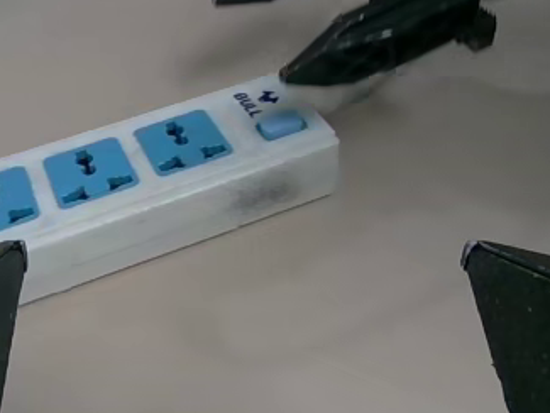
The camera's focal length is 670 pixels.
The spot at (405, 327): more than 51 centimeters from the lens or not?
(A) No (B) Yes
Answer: A
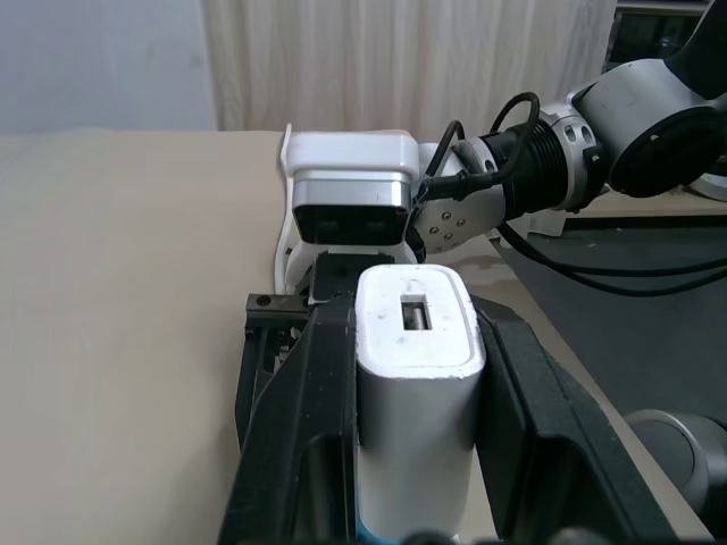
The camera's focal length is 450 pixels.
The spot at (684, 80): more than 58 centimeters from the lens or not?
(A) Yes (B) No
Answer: B
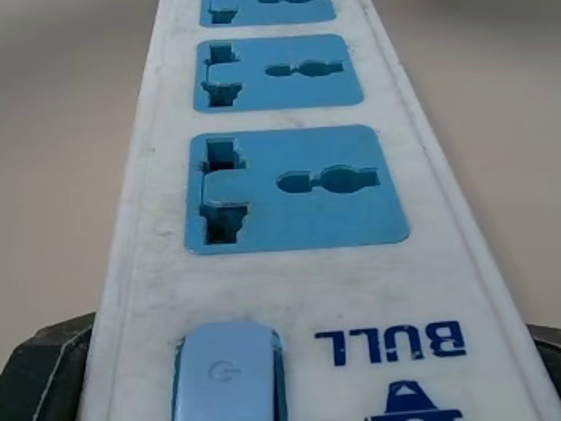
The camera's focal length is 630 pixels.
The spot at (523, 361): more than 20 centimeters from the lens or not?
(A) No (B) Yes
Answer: A
